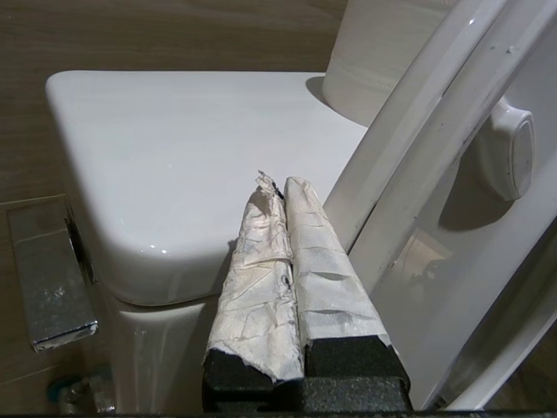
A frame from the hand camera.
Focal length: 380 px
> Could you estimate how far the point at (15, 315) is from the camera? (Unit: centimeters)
That's 43.3cm.
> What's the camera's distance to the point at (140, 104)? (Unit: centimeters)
Somewhere near 19.7cm.
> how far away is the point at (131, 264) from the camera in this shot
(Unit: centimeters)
It's 11.3cm away.
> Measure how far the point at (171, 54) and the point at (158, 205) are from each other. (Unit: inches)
I get 10.7in.
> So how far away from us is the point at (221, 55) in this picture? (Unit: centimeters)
Close to 38.6cm.
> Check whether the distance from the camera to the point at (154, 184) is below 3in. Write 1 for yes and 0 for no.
0
